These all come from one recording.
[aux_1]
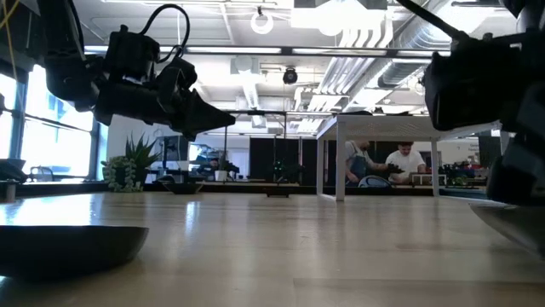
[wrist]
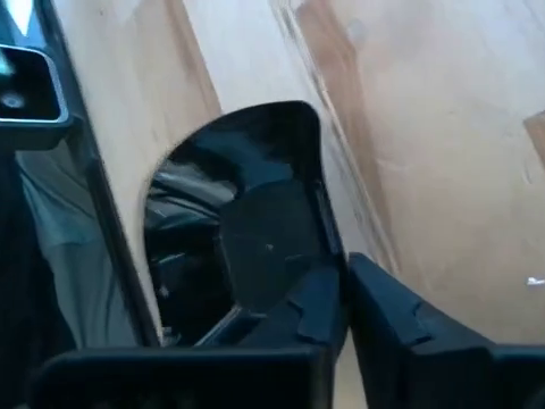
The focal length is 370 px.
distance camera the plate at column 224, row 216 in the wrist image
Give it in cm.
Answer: about 12.7 cm
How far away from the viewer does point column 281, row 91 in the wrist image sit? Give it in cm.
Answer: about 12.7 cm
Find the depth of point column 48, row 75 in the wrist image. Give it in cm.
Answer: about 20.0 cm
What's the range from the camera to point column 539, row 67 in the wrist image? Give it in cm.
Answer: about 7.8 cm
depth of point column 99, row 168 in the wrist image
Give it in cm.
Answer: about 20.9 cm
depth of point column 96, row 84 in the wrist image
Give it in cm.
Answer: about 20.8 cm
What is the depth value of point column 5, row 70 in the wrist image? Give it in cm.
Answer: about 18.9 cm
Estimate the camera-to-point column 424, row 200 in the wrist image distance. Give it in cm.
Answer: about 9.9 cm
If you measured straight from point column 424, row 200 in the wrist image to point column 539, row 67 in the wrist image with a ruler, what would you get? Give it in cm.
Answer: about 4.1 cm
